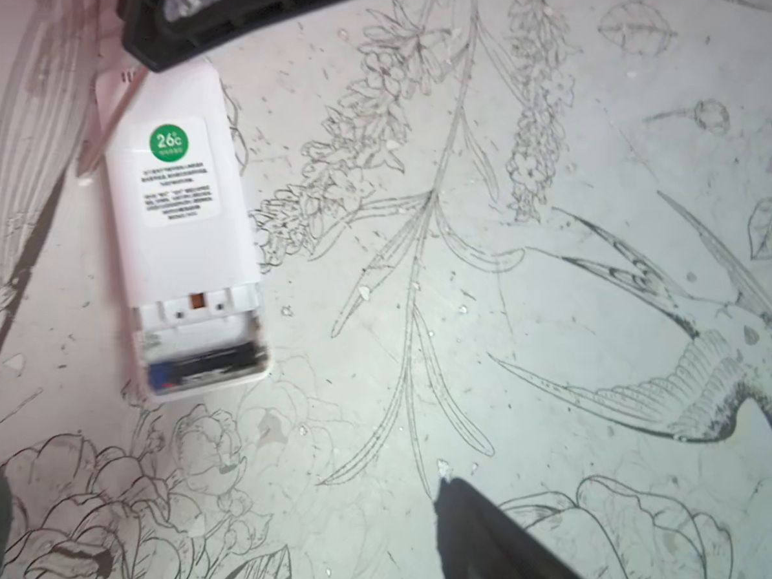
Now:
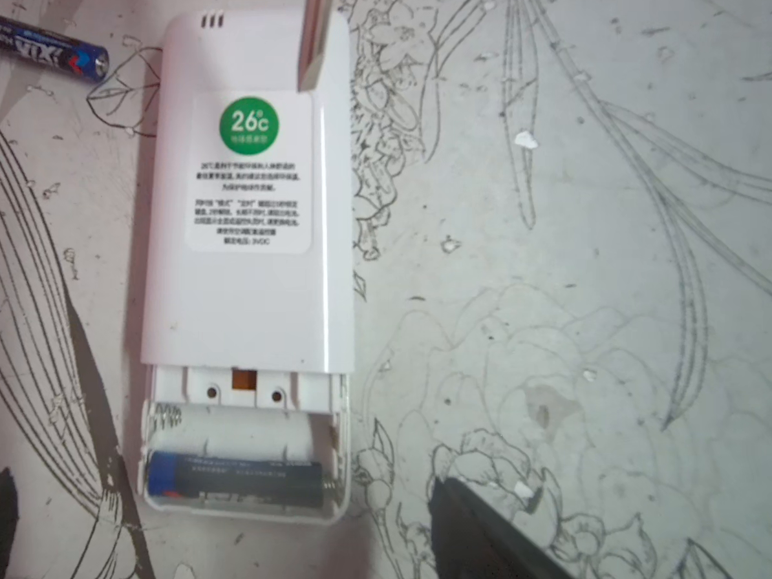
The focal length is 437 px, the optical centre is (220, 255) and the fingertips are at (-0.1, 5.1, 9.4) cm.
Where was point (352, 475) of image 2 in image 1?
[146, 383]
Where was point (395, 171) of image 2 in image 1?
[289, 251]
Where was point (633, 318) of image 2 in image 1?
[345, 421]
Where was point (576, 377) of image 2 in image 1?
[295, 426]
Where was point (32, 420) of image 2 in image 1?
out of view
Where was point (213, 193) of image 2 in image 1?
[155, 189]
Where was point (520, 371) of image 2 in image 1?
[272, 401]
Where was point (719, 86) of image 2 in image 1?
[474, 347]
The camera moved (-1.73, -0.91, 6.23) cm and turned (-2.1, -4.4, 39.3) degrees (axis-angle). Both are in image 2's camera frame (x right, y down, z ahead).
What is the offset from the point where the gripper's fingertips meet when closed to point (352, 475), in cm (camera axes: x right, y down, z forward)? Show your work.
In image 1: (146, 383)
Lens distortion: small
Without the rotation = (146, 383) rotated by (2.1, 4.4, -39.3) degrees = (269, 373)
Shift in y = 373 − 475 = -102 px
Pixels from centre = 373 − 255 = 118 px
Depth = (focal length × move down − pixels from centre × move ahead) / shift = (437 × (-0.91) − 118 × 6.23) / (-102) = (-397.67 − 735.14) / (-102) = -1132.81 / (-102) = 11.1 cm
Right of the camera ≈ 3.4 cm
Down from the camera ≈ 5.3 cm
Offset = (right, down, depth) − fingertips = (3.4, 5.3, 11.1) − (-0.1, 5.1, 9.4) = (3.5, 0.2, 1.7) cm
Is that point where the fingertips would close? maybe
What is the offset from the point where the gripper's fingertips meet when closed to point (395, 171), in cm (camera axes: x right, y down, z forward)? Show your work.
In image 1: (289, 251)
Lens distortion: small
Without the rotation = (289, 251) rotated by (2.1, 4.4, -39.3) degrees = (298, 181)
Shift in x = 298 − 395 = -97 px
Pixels from centre = 298 − 220 = 78 px
Depth = (focal length × move right − pixels from centre × move ahead) / shift = (437 × (-1.73) − 78 × 6.23) / (-97) = (-756.01 − 485.94) / (-97) = -1241.95 / (-97) = 12.8 cm
Right of the camera ≈ 5.2 cm
Down from the camera ≈ -2.3 cm
Offset = (right, down, depth) − fingertips = (5.2, -2.3, 12.8) − (-0.1, 5.1, 9.4) = (5.3, -7.4, 3.4) cm
Is that point where the fingertips would close? no
